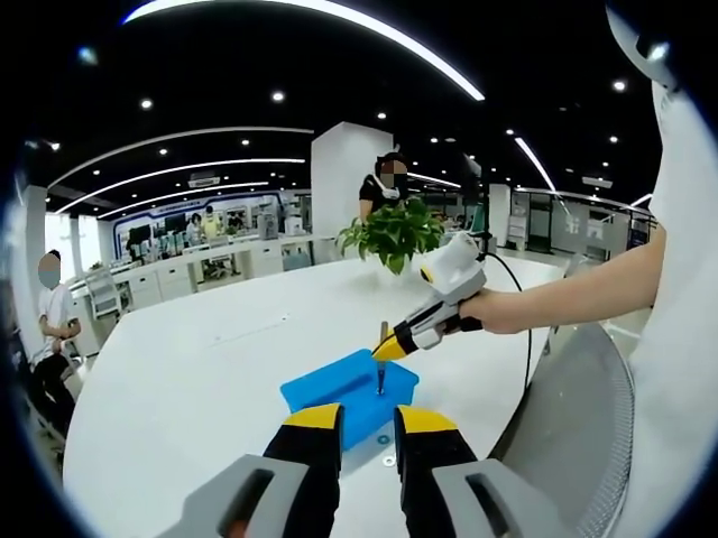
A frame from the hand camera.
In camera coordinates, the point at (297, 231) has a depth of 348 cm.
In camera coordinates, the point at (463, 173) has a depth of 175 cm.
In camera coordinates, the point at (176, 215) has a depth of 375 cm.
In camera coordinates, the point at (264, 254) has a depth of 259 cm.
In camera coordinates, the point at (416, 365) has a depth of 43 cm.
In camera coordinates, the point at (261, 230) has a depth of 318 cm.
